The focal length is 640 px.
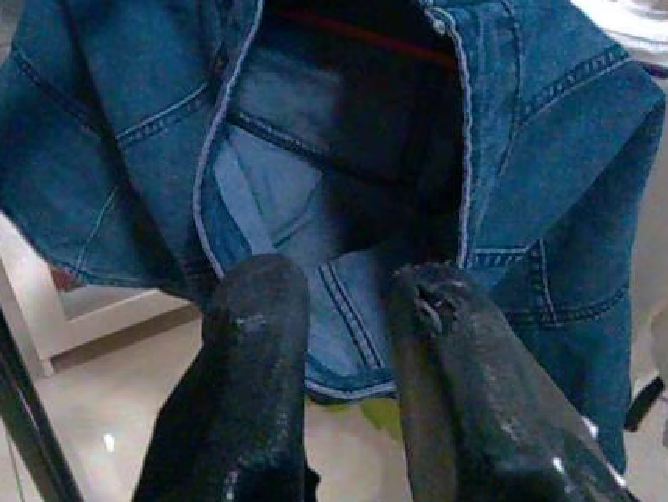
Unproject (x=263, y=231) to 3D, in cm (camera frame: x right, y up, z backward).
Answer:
(-3.7, 1.0, -33.3)

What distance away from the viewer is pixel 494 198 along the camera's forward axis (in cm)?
29.1

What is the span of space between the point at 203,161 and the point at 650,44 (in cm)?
27.4

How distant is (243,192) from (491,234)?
0.126 m

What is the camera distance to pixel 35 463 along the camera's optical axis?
0.375 m

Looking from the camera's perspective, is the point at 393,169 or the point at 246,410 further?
the point at 393,169

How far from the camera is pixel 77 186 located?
1.302ft

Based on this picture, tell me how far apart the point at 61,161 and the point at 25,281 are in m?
0.571

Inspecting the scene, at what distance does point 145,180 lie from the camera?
336mm

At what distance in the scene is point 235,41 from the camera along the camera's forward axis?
29.8 cm

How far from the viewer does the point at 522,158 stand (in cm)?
28.9

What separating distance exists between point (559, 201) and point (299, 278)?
244 millimetres

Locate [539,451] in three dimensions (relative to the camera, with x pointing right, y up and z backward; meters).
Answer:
(0.019, -0.019, -0.062)

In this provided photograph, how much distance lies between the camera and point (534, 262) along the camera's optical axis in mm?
356

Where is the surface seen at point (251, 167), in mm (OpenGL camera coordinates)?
(-46, 47, -357)

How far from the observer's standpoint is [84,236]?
411 millimetres

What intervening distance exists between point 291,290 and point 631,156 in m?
0.281

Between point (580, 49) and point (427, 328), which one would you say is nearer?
point (427, 328)

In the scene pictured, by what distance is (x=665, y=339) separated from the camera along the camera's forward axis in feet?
1.548

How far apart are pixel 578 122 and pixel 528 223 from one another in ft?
0.166

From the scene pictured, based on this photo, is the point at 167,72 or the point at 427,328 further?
the point at 167,72
